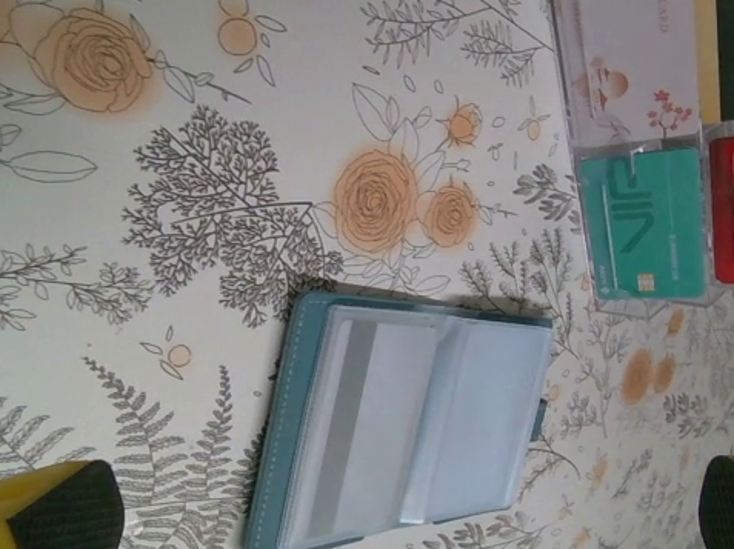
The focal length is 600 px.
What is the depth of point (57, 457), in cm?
17.3
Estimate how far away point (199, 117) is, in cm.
18.2
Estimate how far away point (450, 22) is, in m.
0.24
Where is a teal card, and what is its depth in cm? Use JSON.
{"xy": [643, 197], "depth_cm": 30.2}
